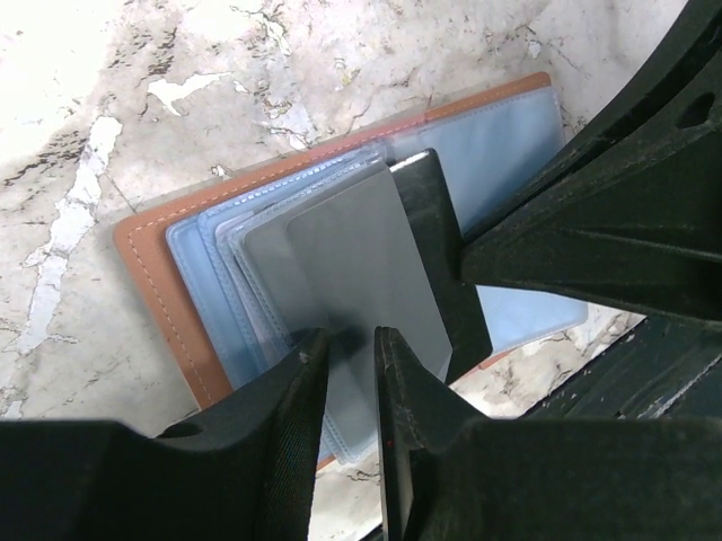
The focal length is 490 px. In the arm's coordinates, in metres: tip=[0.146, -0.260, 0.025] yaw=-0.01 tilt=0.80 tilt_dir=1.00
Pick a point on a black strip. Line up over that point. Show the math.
Black strip: at (439, 241)
Going straight down, the gripper lands at: (341, 330)
Gap right in the image ≈ 0.037 m
Gap up in the image ≈ 0.026 m
Image right, in the arm's axes = (cos(yaw), sin(yaw)) = (cos(-0.01), sin(-0.01)) = (1.000, -0.010)
Image up, in the arm's axes = (-sin(yaw), cos(yaw)) = (0.010, 1.000)
Move = gap right · image right + gap up · image up = 0.037 · (1.000, -0.010) + 0.026 · (0.010, 1.000) = (0.037, 0.026) m
Goal = tip + move = (0.146, -0.260) + (0.037, 0.026) = (0.183, -0.234) m
Distance to move = √(0.037² + 0.026²) = 0.045 m
Lined up to begin with (within 0.02 m)? 0.045 ≥ 0.02, so no
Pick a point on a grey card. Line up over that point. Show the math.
Grey card: at (354, 254)
Going straight down, the gripper lands at: (341, 330)
Gap right in the image ≈ 0.005 m
Gap up in the image ≈ 0.024 m
Image right, in the arm's axes = (cos(yaw), sin(yaw)) = (cos(-0.01), sin(-0.01)) = (1.000, -0.010)
Image up, in the arm's axes = (-sin(yaw), cos(yaw)) = (0.010, 1.000)
Move = gap right · image right + gap up · image up = 0.005 · (1.000, -0.010) + 0.024 · (0.010, 1.000) = (0.005, 0.024) m
Goal = tip + move = (0.146, -0.260) + (0.005, 0.024) = (0.151, -0.236) m
Distance to move = √(0.005² + 0.024²) = 0.025 m
Lined up to begin with (within 0.02 m)? 0.025 ≥ 0.02, so no
